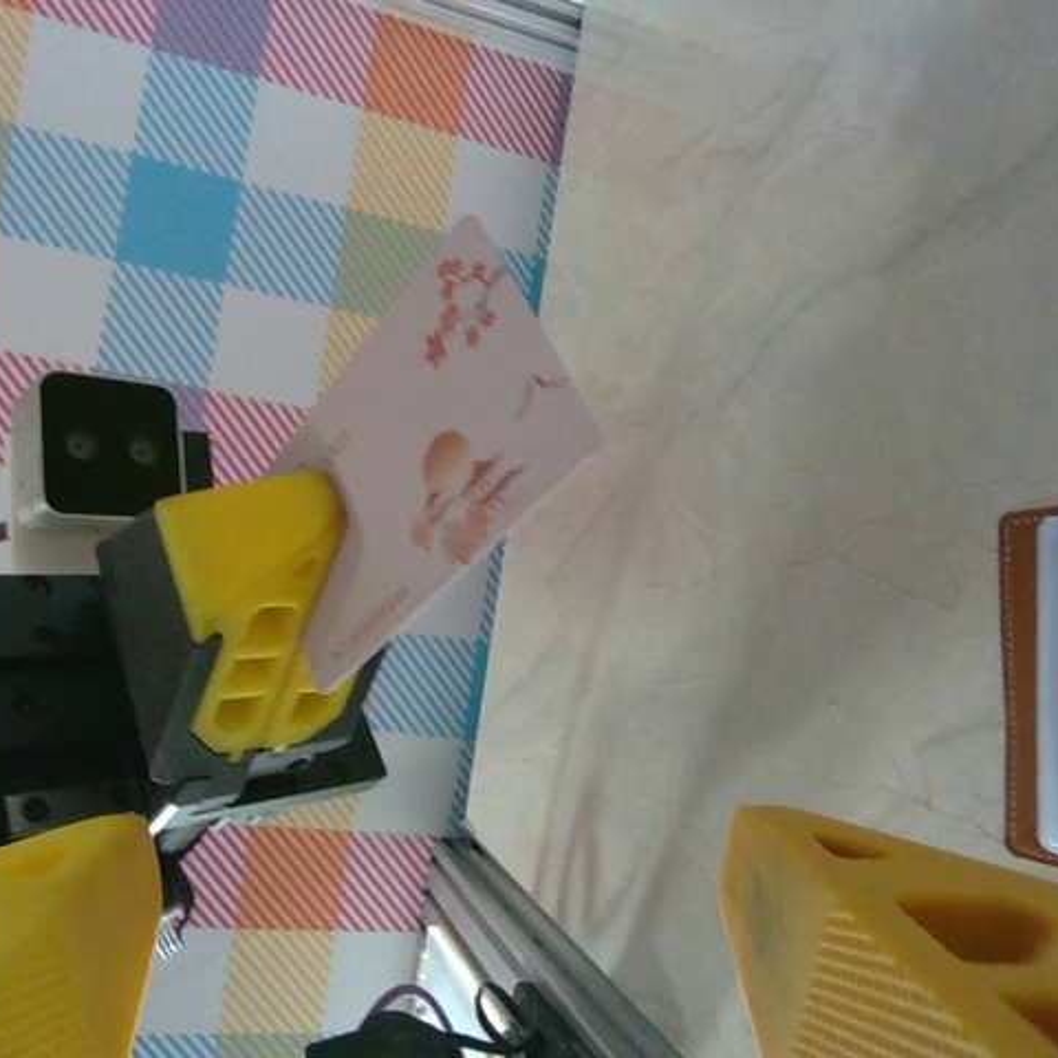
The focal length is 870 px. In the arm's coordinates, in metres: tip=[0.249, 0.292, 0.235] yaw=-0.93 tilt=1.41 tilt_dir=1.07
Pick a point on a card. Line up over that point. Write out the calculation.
Card: pixel (457, 419)
Where the gripper would land: right of the picture
Error right in the picture ≈ -0.012 m
Error up in the picture ≈ 0.080 m
Picture right, in the arm's axes = (cos(yaw), sin(yaw)) = (cos(-0.93), sin(-0.93)) = (0.598, -0.802)
Picture up, in the arm's axes = (-sin(yaw), cos(yaw)) = (0.802, 0.598)
Move = error right × picture right + error up × picture up = -0.012 × (0.598, -0.802) + 0.080 × (0.802, 0.598) = (0.057, 0.057) m
Goal = tip + move = (0.249, 0.292) + (0.057, 0.057) = (0.306, 0.349) m
Length of the move = √(0.057² + 0.057²) = 0.081 m
Lined up already (within 0.02 m)? 0.081 ≥ 0.02, so no
